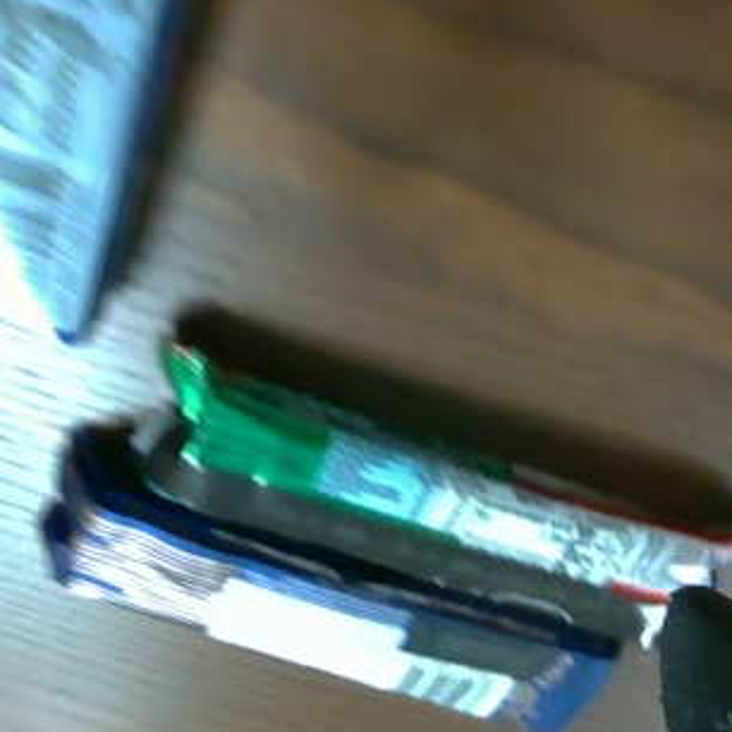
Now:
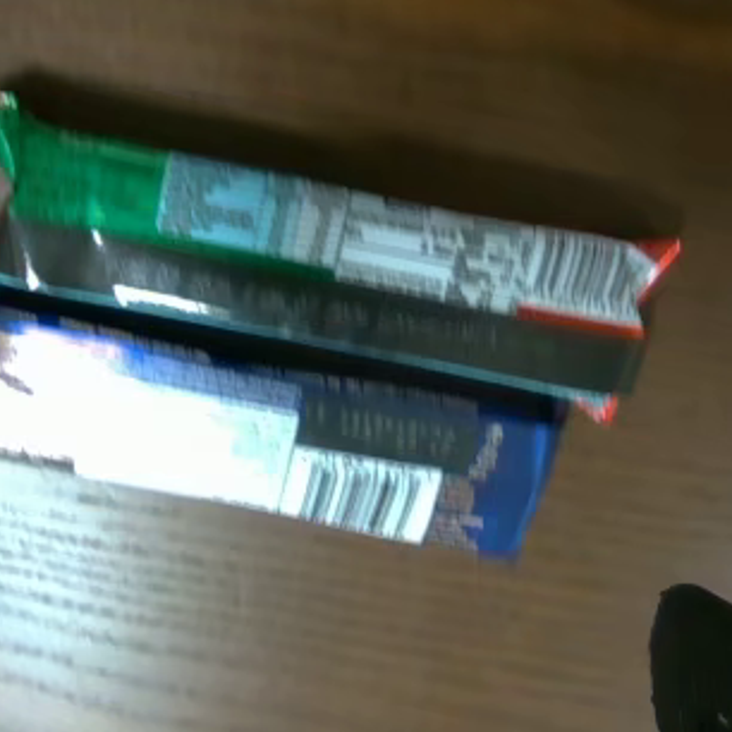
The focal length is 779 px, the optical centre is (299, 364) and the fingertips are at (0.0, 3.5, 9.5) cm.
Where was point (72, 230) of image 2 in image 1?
[239, 478]
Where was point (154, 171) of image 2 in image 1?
[319, 445]
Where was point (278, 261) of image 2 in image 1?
[415, 526]
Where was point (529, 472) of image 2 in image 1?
[586, 689]
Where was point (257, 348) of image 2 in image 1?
[380, 579]
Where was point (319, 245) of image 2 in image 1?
[452, 520]
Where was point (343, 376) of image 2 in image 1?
[448, 611]
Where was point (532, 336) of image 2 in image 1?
[616, 602]
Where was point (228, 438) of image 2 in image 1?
[342, 636]
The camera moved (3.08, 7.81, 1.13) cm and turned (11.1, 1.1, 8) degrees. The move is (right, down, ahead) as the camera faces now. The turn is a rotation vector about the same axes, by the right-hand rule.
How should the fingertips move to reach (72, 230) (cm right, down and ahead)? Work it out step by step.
Same point in image 1: (239, 478)
Lens distortion: small
Corrected for the turn = (239, 478) rotated by (-11.1, -1.1, -8) degrees = (249, 647)
Shift in y = 647 − 230 = 417 px
Pixels from centre = 647 − 364 = 283 px
Depth = (focal length × move down − pixels from centre × move ahead) ÷ shift = (779 × 7.81 − 283 × 1.13) ÷ 417 = (6083.99 − 319.79) ÷ 417 = 5764.2 ÷ 417 = 13.8 cm
Right of the camera = (x − centre x) × depth ÷ focal length = (72 − 299) × 13.8 ÷ 779 = -4.0 cm
Down from the camera = (y − centre y) × depth ÷ focal length = (230 − 364) × 13.8 ÷ 779 = -2.4 cm
From the fingertips = (right, down, depth) − fingertips = (-4.0, -2.4, 13.8) − (0.0, 3.5, 9.5) = (-4.0, -5.9, 4.3) cm
Is that point where the fingertips would close? no
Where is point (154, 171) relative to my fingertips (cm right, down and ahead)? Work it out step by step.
Same point in image 1: (319, 445)
Lens distortion: small
Corrected for the turn = (319, 445) rotated by (-11.1, -1.1, -8) degrees = (327, 599)
Shift in y = 599 − 171 = 428 px
Pixels from centre = 599 − 364 = 235 px
Depth = (focal length × move down − pixels from centre × move ahead) ÷ shift = (779 × 7.81 − 235 × 1.13) ÷ 428 = (6083.99 − 265.55) ÷ 428 = 5818.44 ÷ 428 = 13.6 cm
Right of the camera = (x − centre x) × depth ÷ focal length = (154 − 299) × 13.6 ÷ 779 = -2.5 cm
Down from the camera = (y − centre y) × depth ÷ focal length = (171 − 364) × 13.6 ÷ 779 = -3.4 cm
From the fingertips = (right, down, depth) − fingertips = (-2.5, -3.4, 13.6) − (0.0, 3.5, 9.5) = (-2.5, -6.9, 4.1) cm
Is that point where the fingertips would close? no
